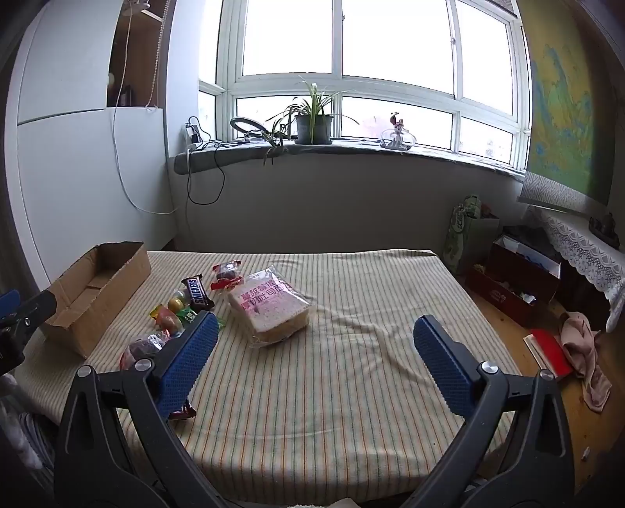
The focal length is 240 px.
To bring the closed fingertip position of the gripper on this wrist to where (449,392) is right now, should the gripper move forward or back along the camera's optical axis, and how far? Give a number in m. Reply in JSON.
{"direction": "back", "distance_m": 0.064}

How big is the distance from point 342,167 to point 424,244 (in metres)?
0.45

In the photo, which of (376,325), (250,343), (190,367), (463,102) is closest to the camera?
(190,367)

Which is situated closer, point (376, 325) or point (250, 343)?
point (250, 343)

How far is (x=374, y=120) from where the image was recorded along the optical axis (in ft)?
4.44

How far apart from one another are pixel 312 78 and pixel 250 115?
0.47 meters

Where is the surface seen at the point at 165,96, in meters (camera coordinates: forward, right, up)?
(0.630, -0.548, 0.555)

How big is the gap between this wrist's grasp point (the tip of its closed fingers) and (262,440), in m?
0.15

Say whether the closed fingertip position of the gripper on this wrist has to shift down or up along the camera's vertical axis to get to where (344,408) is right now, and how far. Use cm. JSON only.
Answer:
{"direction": "down", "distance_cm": 12.5}

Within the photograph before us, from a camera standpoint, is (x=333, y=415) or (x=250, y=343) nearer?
(x=333, y=415)

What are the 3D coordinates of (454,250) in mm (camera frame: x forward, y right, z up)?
(826, 549, -13)

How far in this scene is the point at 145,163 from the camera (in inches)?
24.51

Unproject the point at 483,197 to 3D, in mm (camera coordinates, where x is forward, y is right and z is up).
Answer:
(807, 702, 204)

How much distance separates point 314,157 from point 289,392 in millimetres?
699

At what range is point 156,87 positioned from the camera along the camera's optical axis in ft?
1.95

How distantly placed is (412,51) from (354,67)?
458mm

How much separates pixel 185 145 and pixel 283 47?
0.96 m

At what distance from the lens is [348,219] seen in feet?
2.77

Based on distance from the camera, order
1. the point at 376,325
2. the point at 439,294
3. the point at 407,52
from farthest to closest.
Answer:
the point at 407,52 > the point at 439,294 > the point at 376,325

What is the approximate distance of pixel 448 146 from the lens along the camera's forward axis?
1426 millimetres

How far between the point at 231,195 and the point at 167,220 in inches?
11.07

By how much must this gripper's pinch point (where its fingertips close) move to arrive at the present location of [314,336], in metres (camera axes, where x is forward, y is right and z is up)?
(0.166, -0.001, -0.079)

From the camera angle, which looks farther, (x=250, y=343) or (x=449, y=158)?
(x=449, y=158)

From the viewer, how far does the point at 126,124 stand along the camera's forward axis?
480 mm

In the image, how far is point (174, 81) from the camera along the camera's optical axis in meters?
0.65

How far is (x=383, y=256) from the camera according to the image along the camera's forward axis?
18.39 inches

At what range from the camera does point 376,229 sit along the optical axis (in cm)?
86.3
